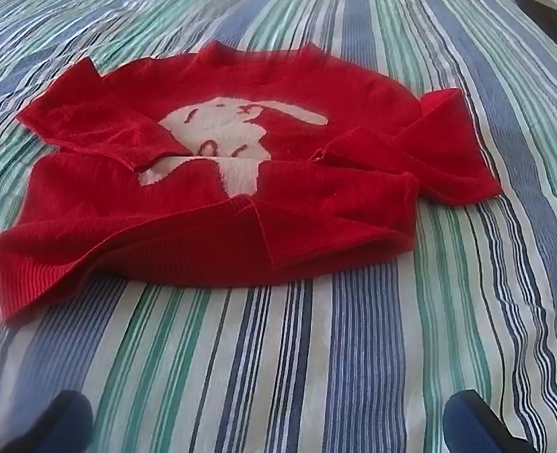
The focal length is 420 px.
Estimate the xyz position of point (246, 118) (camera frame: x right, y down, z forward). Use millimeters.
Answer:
(-36, -124, 466)

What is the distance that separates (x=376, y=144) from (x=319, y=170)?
0.071 m

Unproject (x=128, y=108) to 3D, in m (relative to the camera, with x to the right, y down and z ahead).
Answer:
(-0.185, -0.152, 0.483)

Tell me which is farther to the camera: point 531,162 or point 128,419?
point 531,162

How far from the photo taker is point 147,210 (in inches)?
14.23

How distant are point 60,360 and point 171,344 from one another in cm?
8.4

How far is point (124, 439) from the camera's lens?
0.223 meters

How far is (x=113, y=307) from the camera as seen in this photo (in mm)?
292

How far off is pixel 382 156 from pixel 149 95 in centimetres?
31.8

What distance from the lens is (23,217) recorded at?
1.151ft

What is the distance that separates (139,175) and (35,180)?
0.119 m

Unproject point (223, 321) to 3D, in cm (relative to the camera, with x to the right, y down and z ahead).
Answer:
(-3.9, 6.8, 29.0)

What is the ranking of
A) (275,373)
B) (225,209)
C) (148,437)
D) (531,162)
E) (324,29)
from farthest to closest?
(324,29) → (531,162) → (225,209) → (275,373) → (148,437)

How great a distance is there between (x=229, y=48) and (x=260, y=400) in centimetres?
49.5

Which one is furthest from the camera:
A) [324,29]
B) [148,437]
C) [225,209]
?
[324,29]

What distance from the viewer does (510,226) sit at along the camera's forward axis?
363 mm

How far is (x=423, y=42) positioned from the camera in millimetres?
653

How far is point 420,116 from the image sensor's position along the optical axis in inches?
18.17

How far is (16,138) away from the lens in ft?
1.408

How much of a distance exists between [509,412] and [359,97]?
1.262 ft

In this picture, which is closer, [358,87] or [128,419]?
[128,419]

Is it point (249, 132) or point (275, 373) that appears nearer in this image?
point (275, 373)

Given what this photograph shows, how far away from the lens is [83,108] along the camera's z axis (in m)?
0.463
